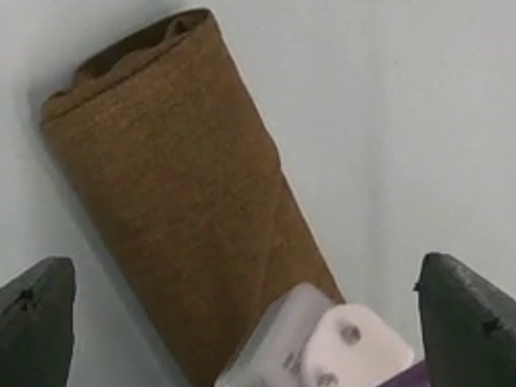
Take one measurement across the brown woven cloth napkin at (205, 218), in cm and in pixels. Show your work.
Real span ~ 8.3 cm
Edge pixels: (120, 267), (283, 175)
Span in pixels = sqrt((283 - 120)**2 + (267 - 175)**2) = 187 px
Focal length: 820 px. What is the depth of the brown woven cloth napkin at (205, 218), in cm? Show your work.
Distance from the camera = focal length * real span / span in pixels = 820 * 8.3 / 187 = 36.4 cm
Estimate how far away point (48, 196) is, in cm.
33.0
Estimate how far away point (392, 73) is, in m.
0.43
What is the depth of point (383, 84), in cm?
43.0
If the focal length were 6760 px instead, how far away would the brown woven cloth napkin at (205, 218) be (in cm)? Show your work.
Distance from the camera = focal length * real span / span in pixels = 6760 * 8.3 / 187 = 300.0 cm
